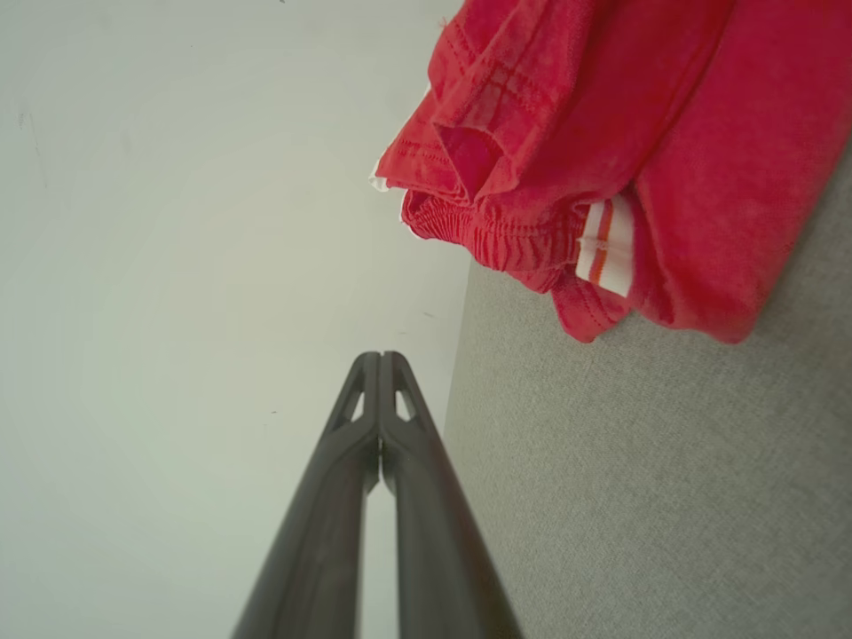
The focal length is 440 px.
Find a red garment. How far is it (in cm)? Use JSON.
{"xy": [658, 109], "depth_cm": 12.2}
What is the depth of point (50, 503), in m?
0.66
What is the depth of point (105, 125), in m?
0.48
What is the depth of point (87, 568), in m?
0.71
